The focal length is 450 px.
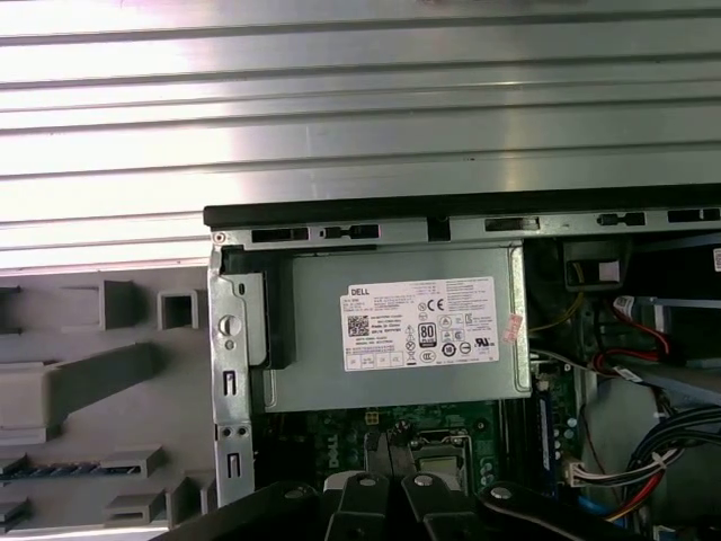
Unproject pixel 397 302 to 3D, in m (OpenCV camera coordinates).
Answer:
(0.019, 0.013, 0.222)

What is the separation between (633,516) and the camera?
31.8 cm

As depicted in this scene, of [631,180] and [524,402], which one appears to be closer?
[524,402]

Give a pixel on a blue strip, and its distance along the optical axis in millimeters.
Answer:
(54,470), 354 millimeters

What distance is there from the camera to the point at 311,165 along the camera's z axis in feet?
1.25

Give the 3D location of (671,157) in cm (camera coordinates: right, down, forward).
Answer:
(27.6, -10.5, 38.9)

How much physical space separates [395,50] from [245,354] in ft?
1.01

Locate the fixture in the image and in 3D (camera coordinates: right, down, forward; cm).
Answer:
(91,384), at (-16.7, 6.8, 27.7)

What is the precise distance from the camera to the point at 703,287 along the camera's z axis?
0.814ft

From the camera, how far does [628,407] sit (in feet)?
1.23

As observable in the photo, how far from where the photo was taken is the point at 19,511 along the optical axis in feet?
1.17

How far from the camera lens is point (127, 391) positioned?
1.204 ft

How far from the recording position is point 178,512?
33.3cm

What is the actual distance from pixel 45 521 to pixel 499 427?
37.9cm

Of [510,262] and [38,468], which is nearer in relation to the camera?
[510,262]

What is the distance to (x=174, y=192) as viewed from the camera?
1.245 feet

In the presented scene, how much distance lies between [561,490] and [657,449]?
0.08 meters

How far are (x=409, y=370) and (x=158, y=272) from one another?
0.821ft

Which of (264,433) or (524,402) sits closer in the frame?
(264,433)
